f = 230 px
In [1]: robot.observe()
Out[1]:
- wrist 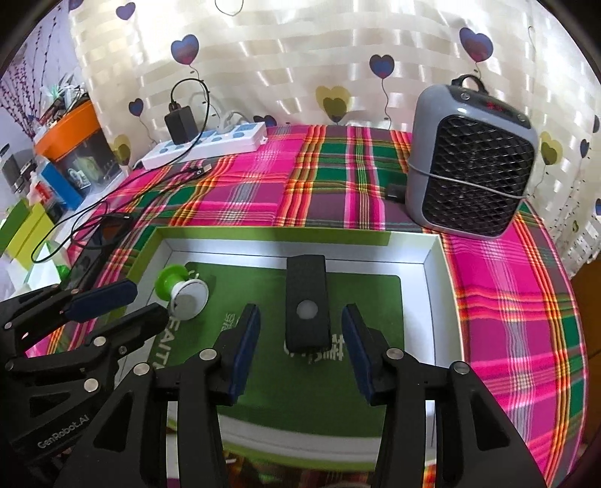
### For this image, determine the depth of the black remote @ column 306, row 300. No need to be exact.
roughly 6 inches

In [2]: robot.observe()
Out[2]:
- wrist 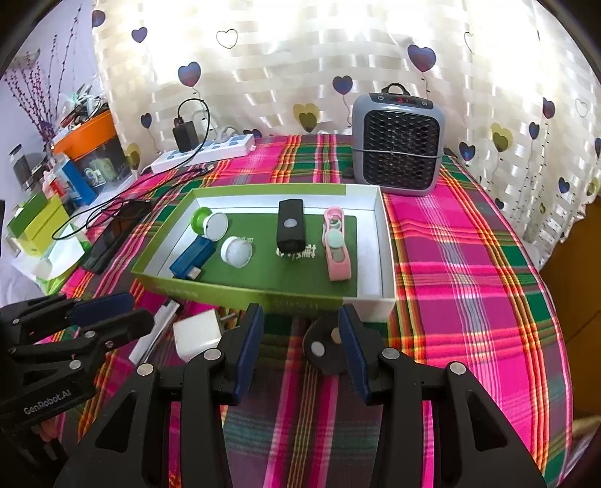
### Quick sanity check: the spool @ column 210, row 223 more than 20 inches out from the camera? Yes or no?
no

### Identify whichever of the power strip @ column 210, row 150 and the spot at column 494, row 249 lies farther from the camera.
the power strip @ column 210, row 150

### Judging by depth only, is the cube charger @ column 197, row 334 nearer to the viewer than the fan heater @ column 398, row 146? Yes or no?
yes

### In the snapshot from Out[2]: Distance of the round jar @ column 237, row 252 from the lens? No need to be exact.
roughly 8 inches

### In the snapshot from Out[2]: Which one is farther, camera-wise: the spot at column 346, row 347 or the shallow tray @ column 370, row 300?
the shallow tray @ column 370, row 300

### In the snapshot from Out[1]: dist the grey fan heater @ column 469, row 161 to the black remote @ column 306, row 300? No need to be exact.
roughly 6 inches

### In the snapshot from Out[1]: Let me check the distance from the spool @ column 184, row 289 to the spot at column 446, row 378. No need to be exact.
roughly 6 inches

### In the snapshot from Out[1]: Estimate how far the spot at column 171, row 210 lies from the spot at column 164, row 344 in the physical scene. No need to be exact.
roughly 7 inches

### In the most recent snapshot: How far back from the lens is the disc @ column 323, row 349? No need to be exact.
roughly 6 inches

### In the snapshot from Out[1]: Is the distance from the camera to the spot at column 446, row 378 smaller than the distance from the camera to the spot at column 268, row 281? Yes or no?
yes

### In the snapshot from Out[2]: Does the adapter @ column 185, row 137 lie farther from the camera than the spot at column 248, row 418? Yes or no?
yes

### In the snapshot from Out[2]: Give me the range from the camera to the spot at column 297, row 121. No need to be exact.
roughly 18 inches

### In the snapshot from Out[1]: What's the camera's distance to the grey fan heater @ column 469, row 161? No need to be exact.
roughly 5 inches

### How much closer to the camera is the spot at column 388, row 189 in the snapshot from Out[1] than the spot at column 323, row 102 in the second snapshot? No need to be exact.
8 inches

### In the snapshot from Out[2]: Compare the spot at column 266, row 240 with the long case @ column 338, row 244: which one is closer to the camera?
the long case @ column 338, row 244

